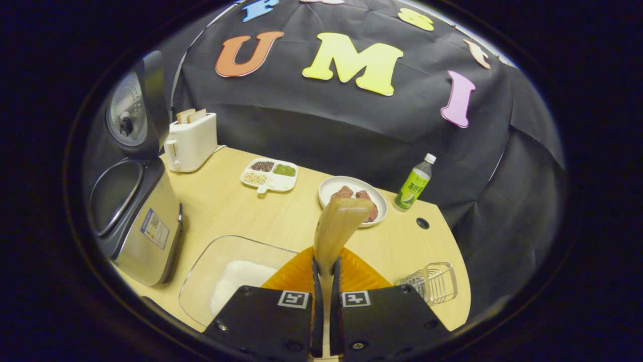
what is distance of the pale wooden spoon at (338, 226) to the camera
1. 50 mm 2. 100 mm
2. 100 mm
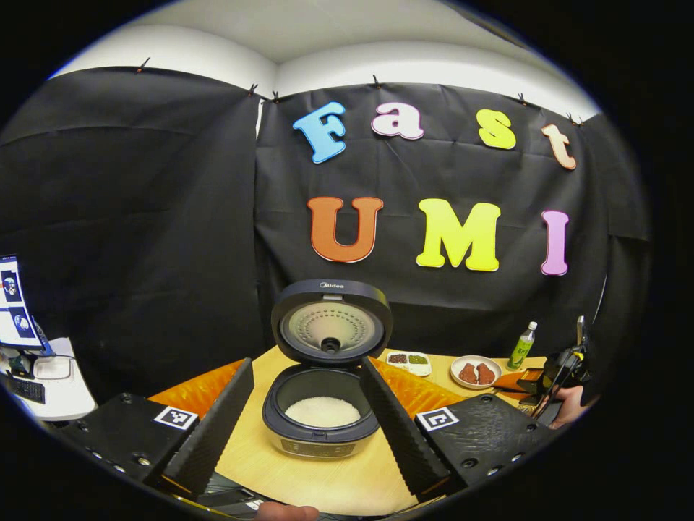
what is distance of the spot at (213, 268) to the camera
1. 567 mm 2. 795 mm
2. 795 mm
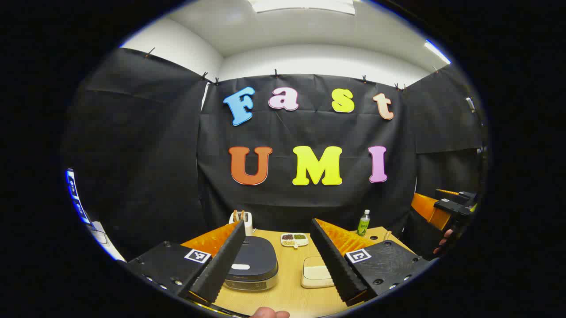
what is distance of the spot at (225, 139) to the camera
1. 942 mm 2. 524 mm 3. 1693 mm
1. 942 mm
